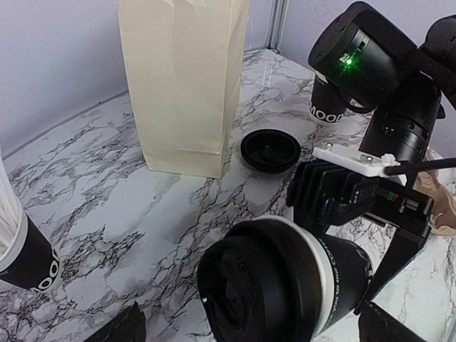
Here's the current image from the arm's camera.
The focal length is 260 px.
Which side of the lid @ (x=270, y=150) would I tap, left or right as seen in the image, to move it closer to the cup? right
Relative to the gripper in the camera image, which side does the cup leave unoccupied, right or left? right
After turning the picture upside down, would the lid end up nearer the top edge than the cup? no
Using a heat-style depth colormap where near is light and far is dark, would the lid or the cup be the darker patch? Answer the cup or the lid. the lid
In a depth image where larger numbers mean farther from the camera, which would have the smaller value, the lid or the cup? the cup
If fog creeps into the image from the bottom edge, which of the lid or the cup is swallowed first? the cup
